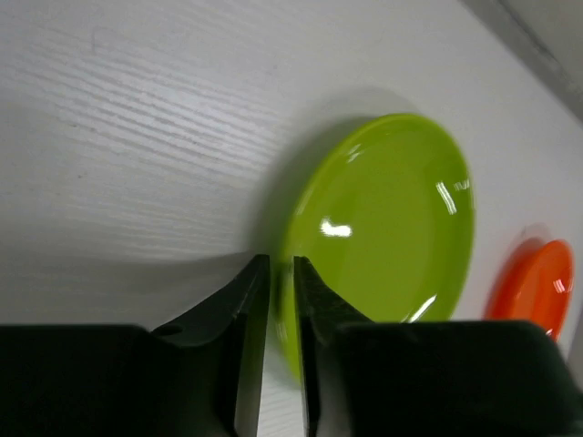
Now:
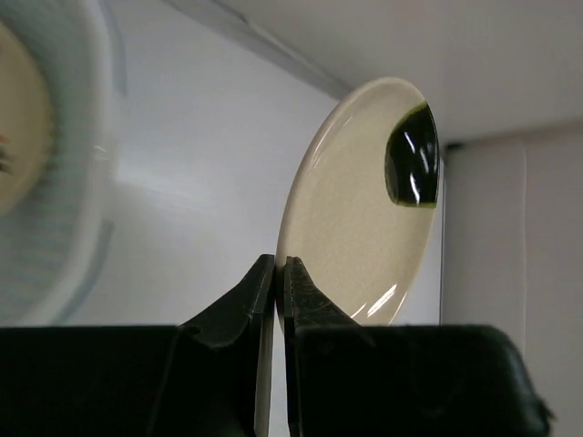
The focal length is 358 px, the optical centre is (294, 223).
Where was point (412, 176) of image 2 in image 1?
moved
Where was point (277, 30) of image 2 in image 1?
out of view
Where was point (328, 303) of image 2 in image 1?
on the gripper
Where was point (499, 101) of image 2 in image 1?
out of view
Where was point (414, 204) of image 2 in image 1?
moved
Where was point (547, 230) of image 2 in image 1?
out of view
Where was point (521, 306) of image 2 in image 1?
out of view
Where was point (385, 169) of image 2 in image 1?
moved
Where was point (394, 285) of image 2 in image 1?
moved
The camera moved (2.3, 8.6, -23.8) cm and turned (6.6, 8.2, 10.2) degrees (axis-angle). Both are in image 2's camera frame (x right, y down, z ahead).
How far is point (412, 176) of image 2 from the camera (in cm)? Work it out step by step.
In image 1: it moved, so can't triangulate
Depth ≈ 21.1 cm
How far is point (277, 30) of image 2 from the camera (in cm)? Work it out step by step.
In image 1: out of view, so can't triangulate
Depth ≈ 42.3 cm
